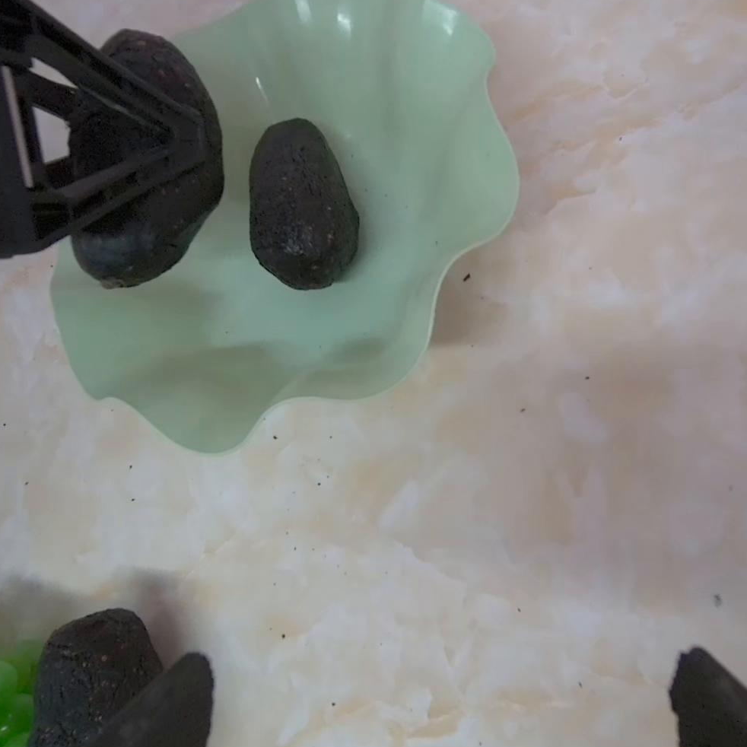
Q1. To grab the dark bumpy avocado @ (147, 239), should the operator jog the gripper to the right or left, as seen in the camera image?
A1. Left.

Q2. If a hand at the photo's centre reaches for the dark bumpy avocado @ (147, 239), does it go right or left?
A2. Left.

